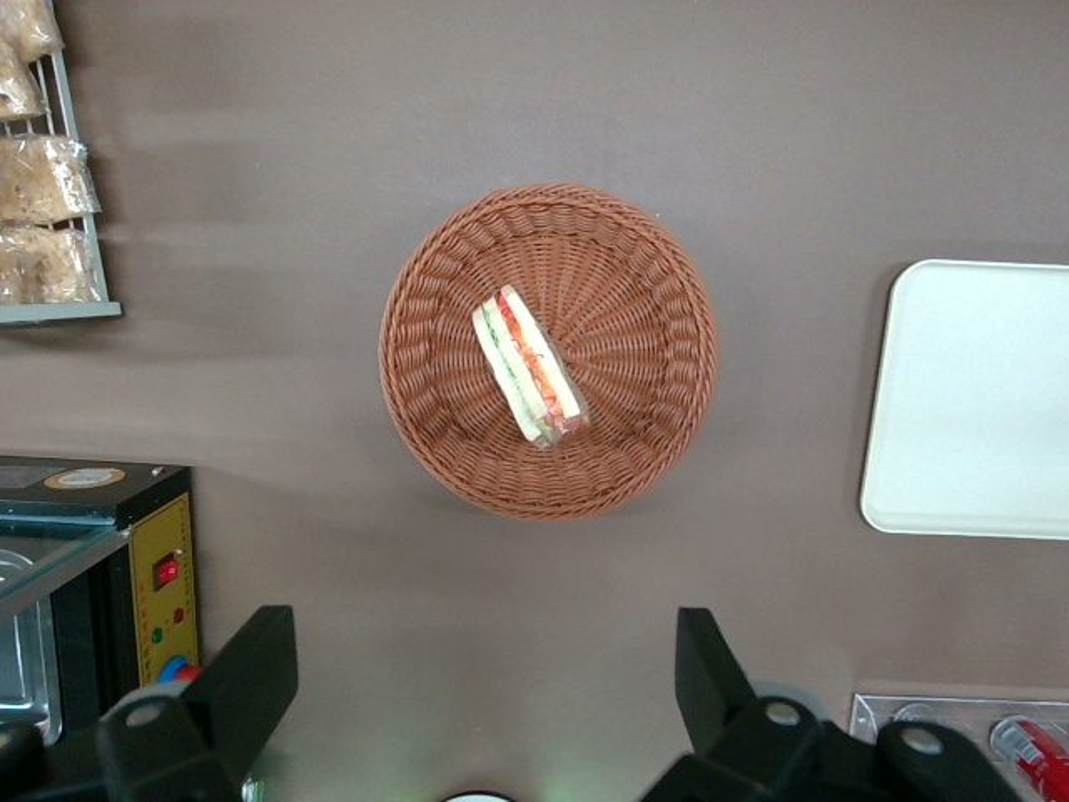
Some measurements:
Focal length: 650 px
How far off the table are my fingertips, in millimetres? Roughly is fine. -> 467
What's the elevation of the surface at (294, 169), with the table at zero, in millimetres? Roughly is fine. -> 0
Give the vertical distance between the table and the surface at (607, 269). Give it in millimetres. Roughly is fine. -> 16
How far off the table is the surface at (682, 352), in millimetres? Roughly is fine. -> 36
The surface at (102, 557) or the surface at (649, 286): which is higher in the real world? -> surface at (102, 557)
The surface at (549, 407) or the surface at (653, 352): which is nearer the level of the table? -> surface at (653, 352)
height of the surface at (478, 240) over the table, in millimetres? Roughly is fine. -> 30
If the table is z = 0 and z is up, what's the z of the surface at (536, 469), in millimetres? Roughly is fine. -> 24
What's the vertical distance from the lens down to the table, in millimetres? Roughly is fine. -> 617
